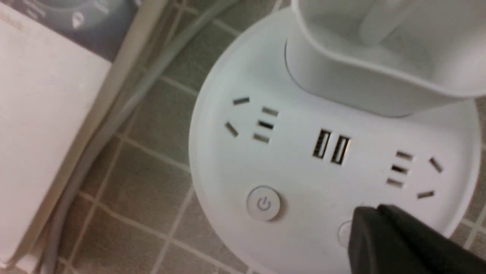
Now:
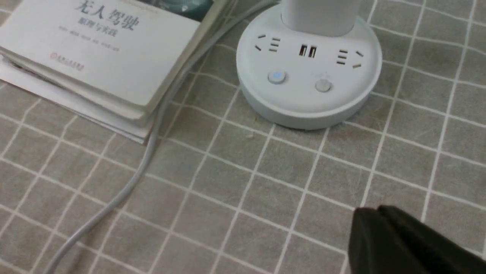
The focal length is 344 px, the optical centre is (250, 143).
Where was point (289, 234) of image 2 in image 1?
out of view
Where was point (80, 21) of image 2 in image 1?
out of view
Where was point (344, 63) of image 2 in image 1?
[401, 184]
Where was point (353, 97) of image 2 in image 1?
hidden
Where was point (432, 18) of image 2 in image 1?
out of view
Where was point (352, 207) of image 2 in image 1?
out of view
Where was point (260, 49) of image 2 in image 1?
[236, 133]
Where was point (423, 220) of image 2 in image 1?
out of view
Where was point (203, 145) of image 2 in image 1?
out of view
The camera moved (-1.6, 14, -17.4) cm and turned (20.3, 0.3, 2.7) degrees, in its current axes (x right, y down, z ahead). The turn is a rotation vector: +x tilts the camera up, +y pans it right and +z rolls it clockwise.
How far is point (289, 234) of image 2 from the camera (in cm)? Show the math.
Same point in image 1: out of view, so can't triangulate
Depth by eye ≈ 29.0 cm
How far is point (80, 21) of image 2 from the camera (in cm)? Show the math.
Same point in image 1: out of view, so can't triangulate
Depth by eye ≈ 34.1 cm
